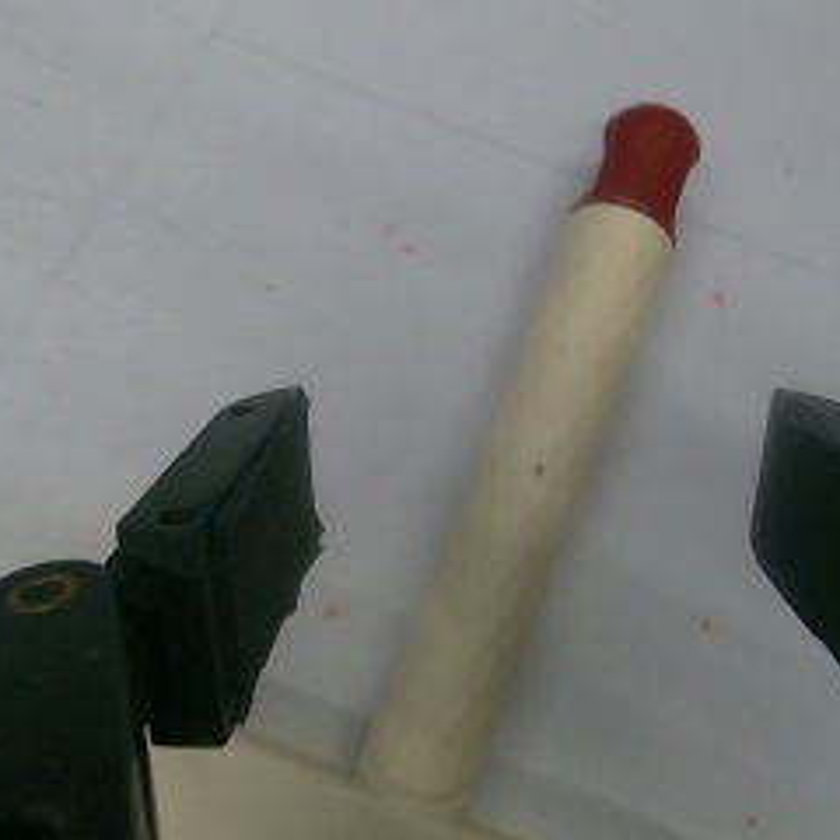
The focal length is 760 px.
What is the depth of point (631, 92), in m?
0.192
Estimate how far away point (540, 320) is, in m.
0.165
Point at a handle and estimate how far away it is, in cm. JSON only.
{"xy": [435, 722], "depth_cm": 13.9}
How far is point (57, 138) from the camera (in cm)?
17.4
